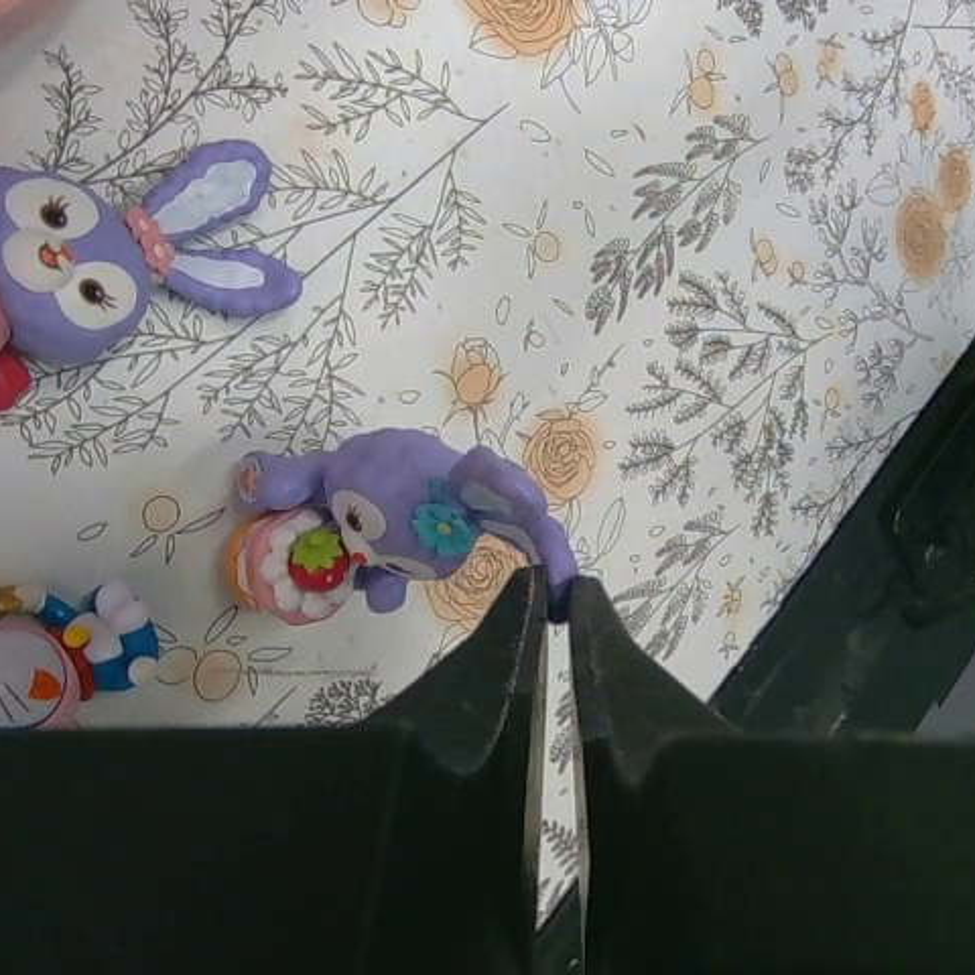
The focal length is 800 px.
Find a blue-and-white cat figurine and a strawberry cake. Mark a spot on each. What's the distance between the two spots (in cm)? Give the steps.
Blue-and-white cat figurine: at (23, 659), depth ≈ 15.1 cm
Strawberry cake: at (297, 571), depth ≈ 17.7 cm
Difference in the image plane ≈ 4.7 cm
Depth difference = 17.7 − 15.1 = 2.6 cm
Total distance = √(difference in the image plane² + depth difference²) = √(4.7² + 2.6²) = 5.4 cm
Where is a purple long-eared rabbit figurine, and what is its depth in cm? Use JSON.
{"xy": [84, 244], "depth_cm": 14.8}
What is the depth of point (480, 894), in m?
0.068
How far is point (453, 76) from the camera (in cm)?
21.9
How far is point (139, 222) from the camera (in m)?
0.164
